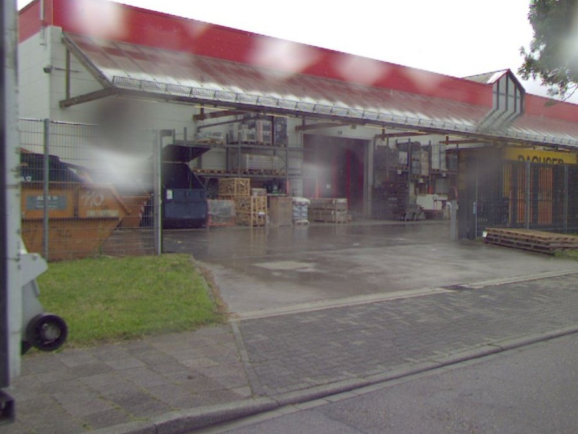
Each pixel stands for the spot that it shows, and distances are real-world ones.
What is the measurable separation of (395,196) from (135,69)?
15.0 meters

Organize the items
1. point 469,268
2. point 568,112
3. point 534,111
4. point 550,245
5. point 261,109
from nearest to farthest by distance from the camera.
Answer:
point 469,268 < point 550,245 < point 261,109 < point 534,111 < point 568,112

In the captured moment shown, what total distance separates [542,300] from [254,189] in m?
19.0

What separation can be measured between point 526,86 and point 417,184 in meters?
14.7

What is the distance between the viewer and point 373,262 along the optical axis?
1264 centimetres

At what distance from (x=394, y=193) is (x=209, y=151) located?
12832mm

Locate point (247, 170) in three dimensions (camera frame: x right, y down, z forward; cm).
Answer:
(-198, -220, 3063)

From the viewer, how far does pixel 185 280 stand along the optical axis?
9.20 m

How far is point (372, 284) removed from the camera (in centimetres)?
1010

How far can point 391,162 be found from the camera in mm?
35351

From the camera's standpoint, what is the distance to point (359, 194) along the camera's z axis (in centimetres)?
3674

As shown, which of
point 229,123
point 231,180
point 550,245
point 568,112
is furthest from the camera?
point 568,112

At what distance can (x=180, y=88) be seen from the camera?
2284 cm

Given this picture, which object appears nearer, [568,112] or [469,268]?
[469,268]

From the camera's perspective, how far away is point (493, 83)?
43495mm

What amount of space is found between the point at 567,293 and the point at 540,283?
0.68 meters

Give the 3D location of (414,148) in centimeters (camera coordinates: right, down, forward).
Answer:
(735, -384, 3664)

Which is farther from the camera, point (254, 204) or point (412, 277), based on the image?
point (254, 204)

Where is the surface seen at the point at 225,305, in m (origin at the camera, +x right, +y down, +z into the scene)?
(-0.81, 1.08, 8.14)

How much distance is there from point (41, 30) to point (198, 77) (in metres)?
28.4

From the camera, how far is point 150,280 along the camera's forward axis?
908cm

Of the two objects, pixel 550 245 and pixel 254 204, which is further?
pixel 254 204

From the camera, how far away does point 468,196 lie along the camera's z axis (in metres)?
18.8
